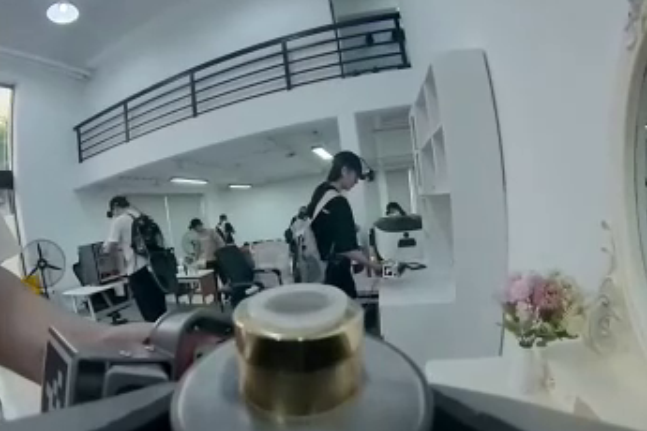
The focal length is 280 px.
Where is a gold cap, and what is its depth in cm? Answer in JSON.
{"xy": [299, 338], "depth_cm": 6.9}
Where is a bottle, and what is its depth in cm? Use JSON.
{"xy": [299, 424], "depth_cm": 7.2}
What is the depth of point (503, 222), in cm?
107.0
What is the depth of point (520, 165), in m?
0.869
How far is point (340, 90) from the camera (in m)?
3.117
